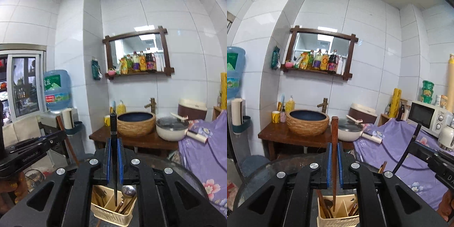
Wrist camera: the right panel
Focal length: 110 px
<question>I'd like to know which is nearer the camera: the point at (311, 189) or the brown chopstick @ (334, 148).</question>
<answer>The point at (311, 189).</answer>
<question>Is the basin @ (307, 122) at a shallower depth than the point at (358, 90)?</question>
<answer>Yes.</answer>
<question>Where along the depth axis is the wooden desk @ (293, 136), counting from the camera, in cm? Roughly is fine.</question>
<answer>Approximately 77 cm.</answer>
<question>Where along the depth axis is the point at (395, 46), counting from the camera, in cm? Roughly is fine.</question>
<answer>Approximately 115 cm.</answer>
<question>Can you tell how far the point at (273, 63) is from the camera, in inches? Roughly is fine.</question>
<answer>Approximately 28 in.</answer>
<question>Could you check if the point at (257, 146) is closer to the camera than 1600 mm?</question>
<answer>Yes.</answer>
